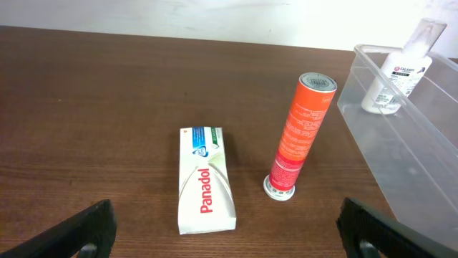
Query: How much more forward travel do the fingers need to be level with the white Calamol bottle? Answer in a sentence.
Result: The white Calamol bottle is 258 millimeters ahead.
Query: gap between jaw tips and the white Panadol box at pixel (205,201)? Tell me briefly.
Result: 122 millimeters in a straight line.
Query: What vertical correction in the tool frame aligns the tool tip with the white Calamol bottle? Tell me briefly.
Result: Just 14 millimeters up.
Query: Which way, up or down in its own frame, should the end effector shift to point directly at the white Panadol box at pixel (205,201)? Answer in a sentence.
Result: It's down.
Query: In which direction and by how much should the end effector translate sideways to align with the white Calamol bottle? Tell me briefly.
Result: Best guess: 249 millimeters to the right.
